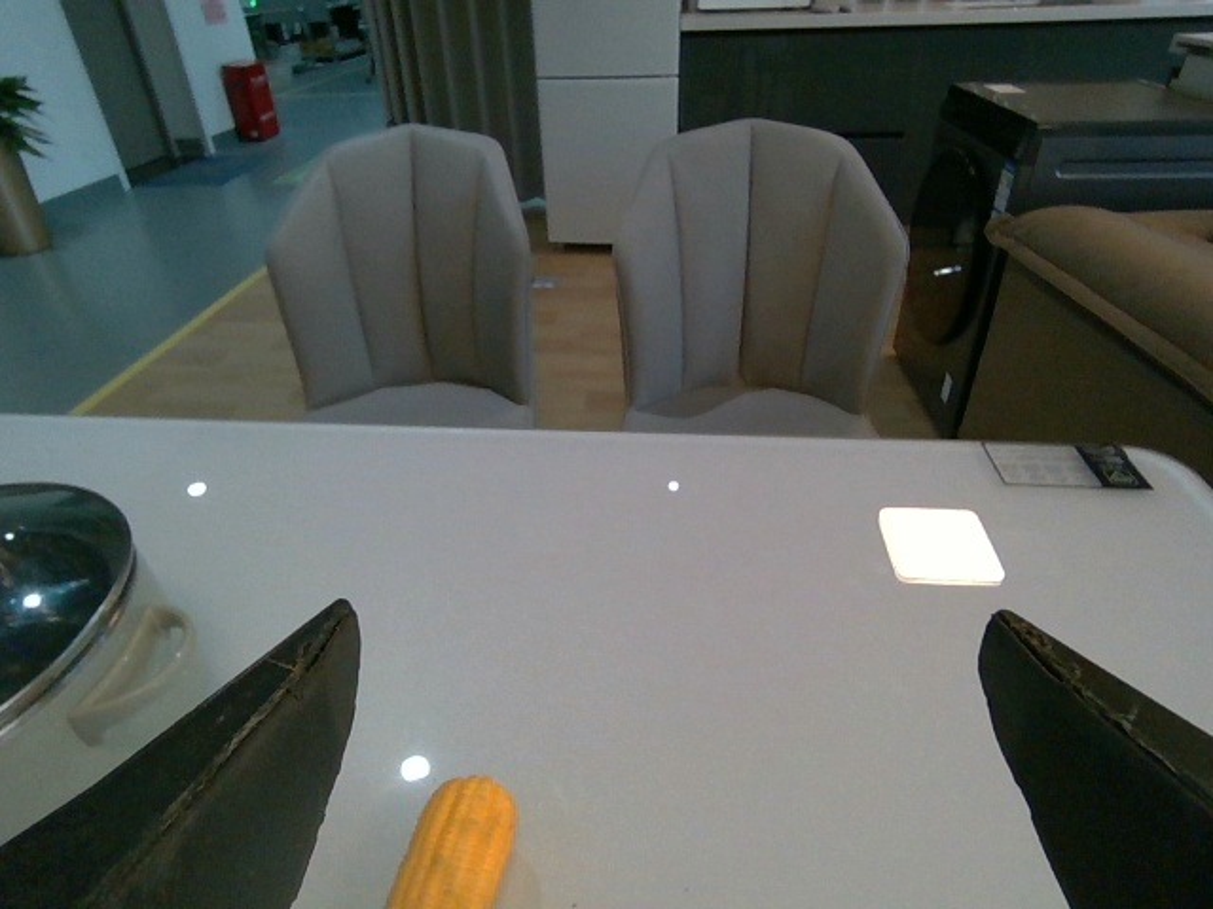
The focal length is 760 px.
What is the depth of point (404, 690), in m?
0.52
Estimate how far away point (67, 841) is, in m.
0.06
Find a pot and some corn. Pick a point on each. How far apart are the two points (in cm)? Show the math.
Pot: pixel (95, 654), depth: about 37.0 cm
Corn: pixel (457, 856), depth: about 36.8 cm
Difference across the image: about 20.5 cm
Depth difference = 37.0 - 36.8 = 0.2 cm
Straight-line distance = sqrt(difference across the image^2 + depth difference^2) = sqrt(20.5^2 + 0.2^2) = 20.5 cm
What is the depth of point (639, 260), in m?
1.13
